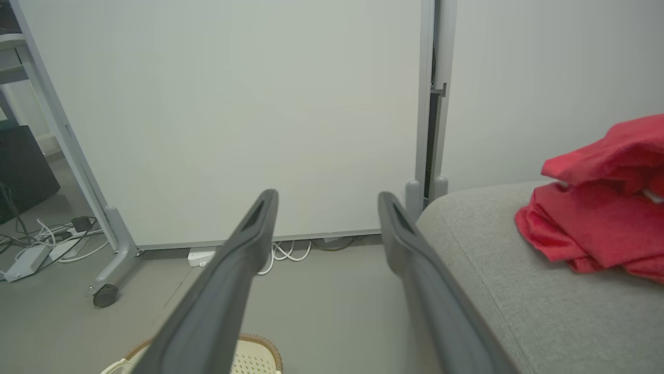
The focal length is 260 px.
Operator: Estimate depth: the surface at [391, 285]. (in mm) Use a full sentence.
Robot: The estimated depth of the surface at [391, 285] from the camera is 708 mm.
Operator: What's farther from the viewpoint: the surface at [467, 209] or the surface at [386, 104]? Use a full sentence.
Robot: Between the surface at [386, 104] and the surface at [467, 209], the one that lies farther from the camera is the surface at [386, 104].
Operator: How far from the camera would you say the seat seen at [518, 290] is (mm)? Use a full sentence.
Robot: In camera coordinates, the seat seen at [518, 290] has a depth of 253 mm.
